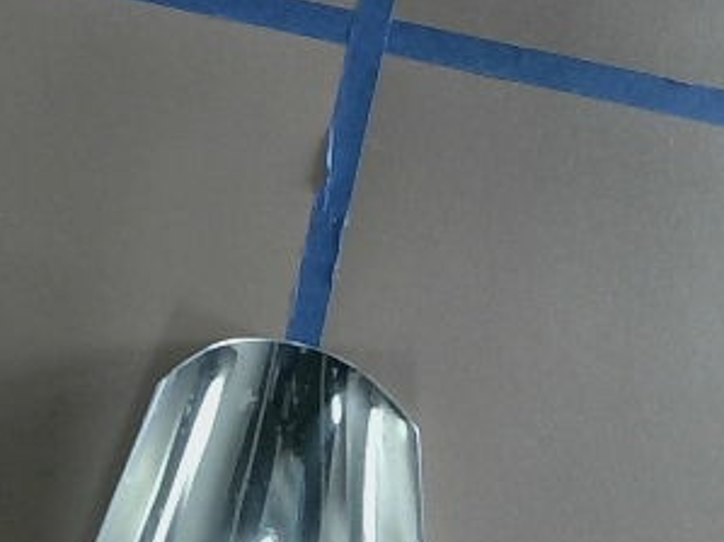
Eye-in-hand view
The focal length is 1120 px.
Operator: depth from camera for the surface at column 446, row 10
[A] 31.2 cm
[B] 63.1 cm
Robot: A
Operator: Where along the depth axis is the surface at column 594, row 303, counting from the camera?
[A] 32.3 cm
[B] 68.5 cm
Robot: A
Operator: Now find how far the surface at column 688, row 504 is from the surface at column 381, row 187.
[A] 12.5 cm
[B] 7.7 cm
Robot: A
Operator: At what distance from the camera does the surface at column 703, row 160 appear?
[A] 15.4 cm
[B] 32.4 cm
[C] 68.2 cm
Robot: B
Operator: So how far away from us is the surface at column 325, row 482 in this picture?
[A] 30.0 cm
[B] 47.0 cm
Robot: A
